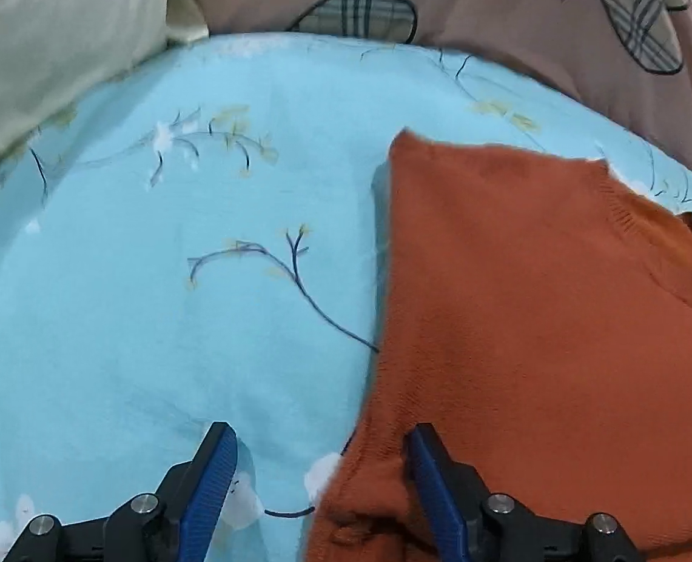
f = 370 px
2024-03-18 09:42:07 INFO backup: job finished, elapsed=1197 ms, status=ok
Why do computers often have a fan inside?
The fan moves air over the hot parts to keep them from overheating.
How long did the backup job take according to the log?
The backup job took 1197 ms.
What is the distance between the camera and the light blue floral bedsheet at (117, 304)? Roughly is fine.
Approximately 141 mm.
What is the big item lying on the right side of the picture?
A rust-orange sweater
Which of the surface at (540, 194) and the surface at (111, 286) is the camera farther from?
The surface at (540, 194).
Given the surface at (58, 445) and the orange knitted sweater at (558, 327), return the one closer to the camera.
The surface at (58, 445).
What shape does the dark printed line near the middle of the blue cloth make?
A curved, forking branch
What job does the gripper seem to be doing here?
Folding clothes
